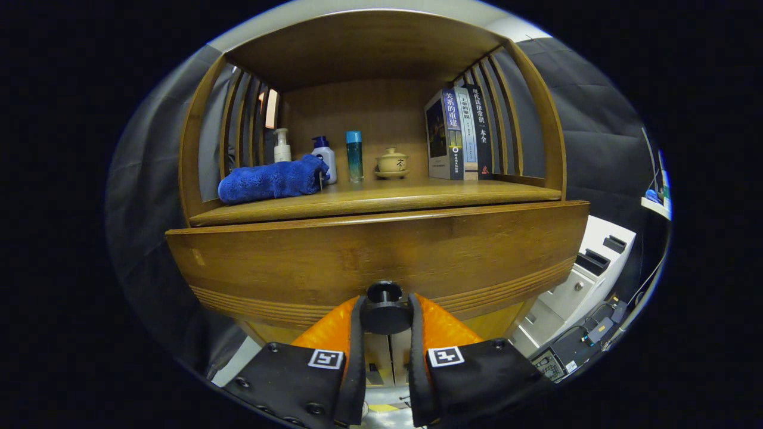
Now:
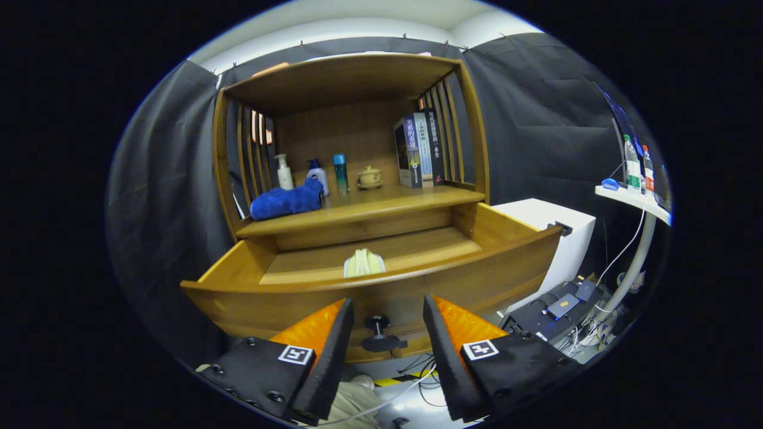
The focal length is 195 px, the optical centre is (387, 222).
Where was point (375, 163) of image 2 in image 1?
[400, 147]
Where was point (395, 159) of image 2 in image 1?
[425, 145]
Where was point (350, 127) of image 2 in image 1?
[372, 104]
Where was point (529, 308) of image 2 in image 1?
[570, 335]
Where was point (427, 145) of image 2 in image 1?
[472, 125]
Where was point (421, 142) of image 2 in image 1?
[464, 120]
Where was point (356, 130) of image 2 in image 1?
[378, 108]
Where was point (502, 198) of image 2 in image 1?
hidden
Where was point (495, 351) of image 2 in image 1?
on the gripper
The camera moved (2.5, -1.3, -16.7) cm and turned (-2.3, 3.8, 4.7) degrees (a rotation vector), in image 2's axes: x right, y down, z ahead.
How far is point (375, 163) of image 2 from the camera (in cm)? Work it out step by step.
In image 1: (400, 147)
Lens distortion: too large to triangulate
Depth by eye ≈ 67.5 cm
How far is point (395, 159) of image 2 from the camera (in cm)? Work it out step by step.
In image 1: (425, 145)
Lens distortion: too large to triangulate
Depth by eye ≈ 68.1 cm
